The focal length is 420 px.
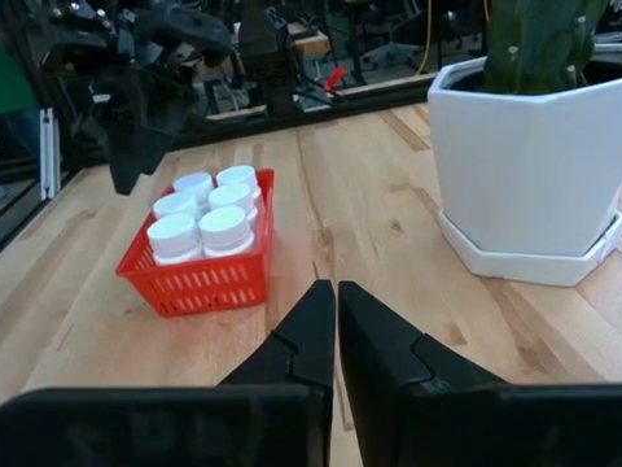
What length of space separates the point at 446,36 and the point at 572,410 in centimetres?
519.6

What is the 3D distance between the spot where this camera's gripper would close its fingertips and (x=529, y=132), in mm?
192

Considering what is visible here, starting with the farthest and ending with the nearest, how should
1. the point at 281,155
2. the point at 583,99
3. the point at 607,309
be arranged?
the point at 281,155 → the point at 607,309 → the point at 583,99

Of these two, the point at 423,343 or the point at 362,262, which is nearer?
the point at 423,343

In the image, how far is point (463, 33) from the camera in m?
4.510

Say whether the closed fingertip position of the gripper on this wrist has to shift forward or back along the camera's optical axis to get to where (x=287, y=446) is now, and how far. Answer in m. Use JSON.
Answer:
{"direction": "back", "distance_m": 0.075}

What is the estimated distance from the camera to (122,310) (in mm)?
360

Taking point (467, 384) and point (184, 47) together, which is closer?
point (467, 384)

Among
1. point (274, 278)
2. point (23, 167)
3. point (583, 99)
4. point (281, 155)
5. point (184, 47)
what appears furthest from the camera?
point (23, 167)

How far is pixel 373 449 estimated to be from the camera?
0.250ft

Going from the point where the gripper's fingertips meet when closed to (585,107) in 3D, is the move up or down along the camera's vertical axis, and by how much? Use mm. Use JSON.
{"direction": "up", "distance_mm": 87}

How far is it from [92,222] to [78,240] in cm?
4.2

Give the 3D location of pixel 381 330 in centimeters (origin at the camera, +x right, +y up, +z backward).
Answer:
(1.3, -1.7, -7.6)

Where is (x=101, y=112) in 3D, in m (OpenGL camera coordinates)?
(-0.165, 0.095, -0.327)

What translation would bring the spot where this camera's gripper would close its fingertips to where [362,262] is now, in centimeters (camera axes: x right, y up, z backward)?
(3.5, -0.7, -25.3)

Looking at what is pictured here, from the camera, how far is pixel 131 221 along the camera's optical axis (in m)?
0.507

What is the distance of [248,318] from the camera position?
0.327 metres

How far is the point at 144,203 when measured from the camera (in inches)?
21.52

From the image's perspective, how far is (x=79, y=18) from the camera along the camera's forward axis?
30.6cm

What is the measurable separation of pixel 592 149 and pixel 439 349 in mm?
237

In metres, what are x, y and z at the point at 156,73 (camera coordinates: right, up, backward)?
(-0.117, 0.121, -0.315)

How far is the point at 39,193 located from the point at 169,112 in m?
0.433

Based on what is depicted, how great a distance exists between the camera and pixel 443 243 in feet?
1.199

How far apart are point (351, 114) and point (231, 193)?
0.425 m

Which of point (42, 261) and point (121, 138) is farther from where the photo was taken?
point (42, 261)

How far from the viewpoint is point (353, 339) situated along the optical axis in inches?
3.36

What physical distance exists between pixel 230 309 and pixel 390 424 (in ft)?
0.934
